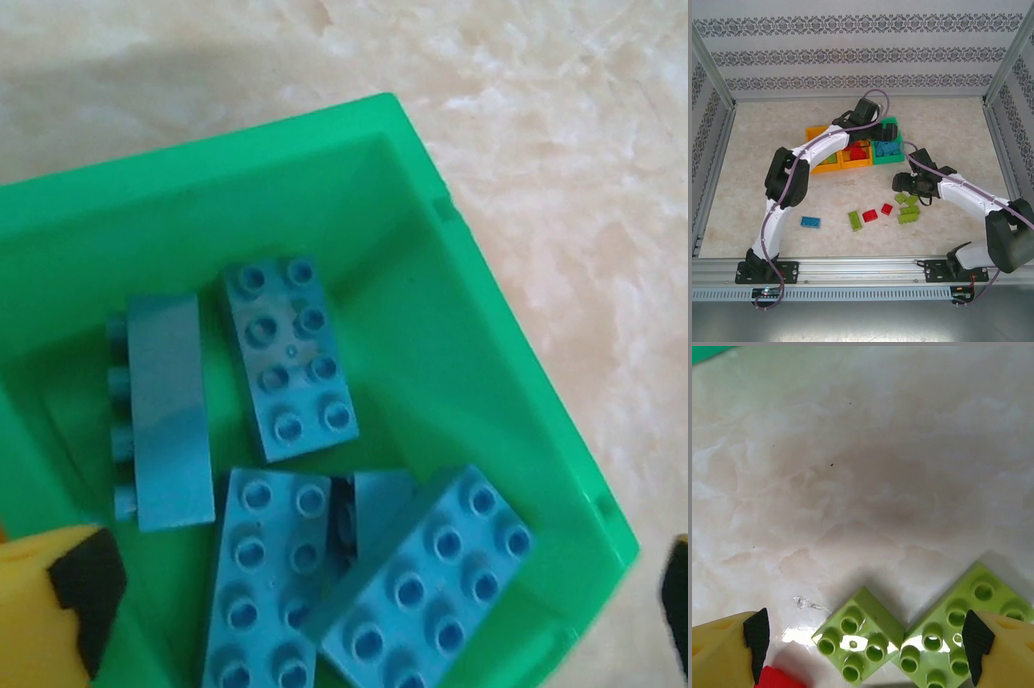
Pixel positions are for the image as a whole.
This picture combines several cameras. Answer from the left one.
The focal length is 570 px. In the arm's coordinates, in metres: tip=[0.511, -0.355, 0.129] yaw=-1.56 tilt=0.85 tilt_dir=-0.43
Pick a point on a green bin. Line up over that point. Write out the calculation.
Green bin: at (511, 334)
Going straight down, the gripper lands at: (263, 543)
Gap right in the image ≈ 0.048 m
Gap up in the image ≈ 0.052 m
Image right, in the arm's axes = (cos(yaw), sin(yaw)) = (cos(-1.56), sin(-1.56)) = (0.011, -1.000)
Image up, in the arm's axes = (-sin(yaw), cos(yaw)) = (1.000, 0.011)
Move = gap right × image right + gap up × image up = 0.048 × (0.011, -1.000) + 0.052 × (1.000, 0.011) = (0.053, -0.047) m
Target = tip + move = (0.511, -0.355) + (0.053, -0.047) = (0.564, -0.402) m
Distance to move = √(0.053² + (-0.047)²) = 0.071 m
Lined up to begin with (within 0.02 m)? 0.071 ≥ 0.02, so no
